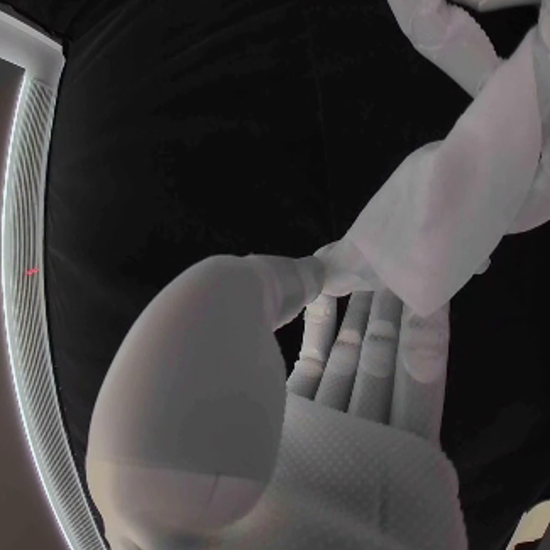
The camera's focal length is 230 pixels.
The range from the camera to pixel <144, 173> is 624 mm.
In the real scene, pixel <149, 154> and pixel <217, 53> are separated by 313 mm, point to point.
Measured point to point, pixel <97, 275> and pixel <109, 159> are 347 mm apart.
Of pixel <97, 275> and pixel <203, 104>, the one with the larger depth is pixel <97, 275>.
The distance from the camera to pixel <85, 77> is 732 mm.
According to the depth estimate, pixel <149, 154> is 616 mm from the camera.
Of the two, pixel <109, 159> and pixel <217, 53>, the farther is pixel <109, 159>.
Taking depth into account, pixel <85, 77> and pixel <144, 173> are 722 mm apart.
